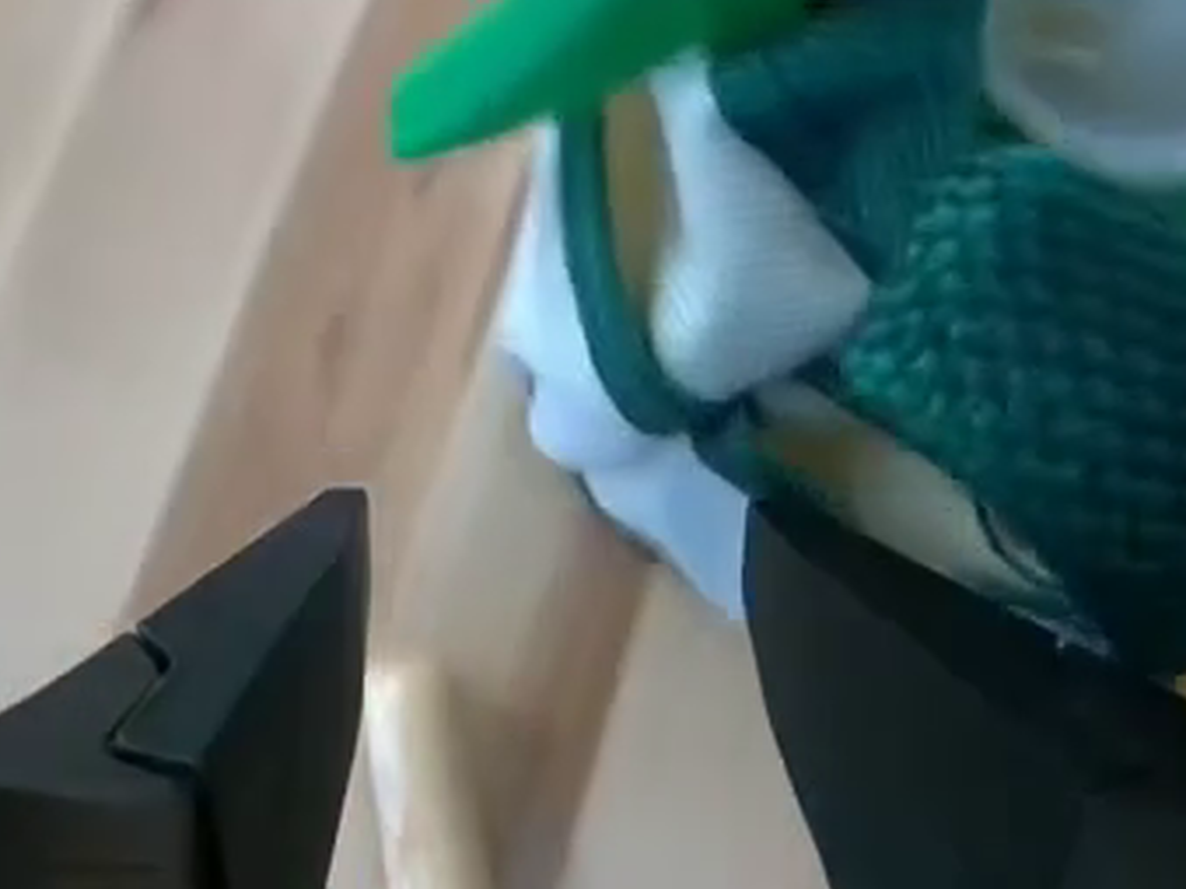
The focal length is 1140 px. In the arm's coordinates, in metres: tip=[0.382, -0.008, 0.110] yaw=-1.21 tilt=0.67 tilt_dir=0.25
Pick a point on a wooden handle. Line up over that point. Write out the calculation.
Wooden handle: at (421, 789)
Where the gripper would land: (466, 641)
Gap right in the image ≈ -0.008 m
Gap up in the image ≈ -0.026 m
Image right, in the arm's axes = (cos(yaw), sin(yaw)) = (cos(-1.21), sin(-1.21)) = (0.353, -0.936)
Image up, in the arm's axes = (-sin(yaw), cos(yaw)) = (0.936, 0.353)
Move = gap right × image right + gap up × image up = -0.008 × (0.353, -0.936) + (-0.026) × (0.936, 0.353) = (-0.027, -0.002) m
Goal = tip + move = (0.382, -0.008) + (-0.027, -0.002) = (0.355, -0.010) m
Length of the move = √((-0.027)² + (-0.002)²) = 0.027 m
Lined up to begin with (within 0.02 m)? 0.027 ≥ 0.02, so no
